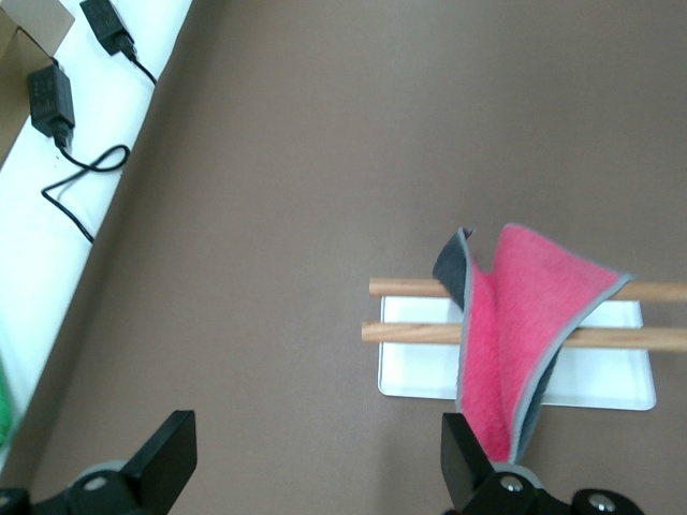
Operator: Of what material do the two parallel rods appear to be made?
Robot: They appear to be wood.
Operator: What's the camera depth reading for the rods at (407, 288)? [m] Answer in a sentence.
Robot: From the viewpoint of this photo, the rods at (407, 288) are 0.322 m away.
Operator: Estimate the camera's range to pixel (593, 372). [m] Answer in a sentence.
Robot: The distance from the camera to pixel (593, 372) comes out to 0.360 m.
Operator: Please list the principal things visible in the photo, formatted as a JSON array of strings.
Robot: ["cloth", "two rods", "white tray", "black gripper fingers", "two black boxes with cables", "brown surface", "white surface", "brown cardboard", "green object"]
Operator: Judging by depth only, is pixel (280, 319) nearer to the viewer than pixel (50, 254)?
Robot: yes
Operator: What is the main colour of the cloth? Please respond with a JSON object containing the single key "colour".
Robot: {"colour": "pink"}
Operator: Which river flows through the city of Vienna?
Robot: The Danube flows through the city of Vienna.
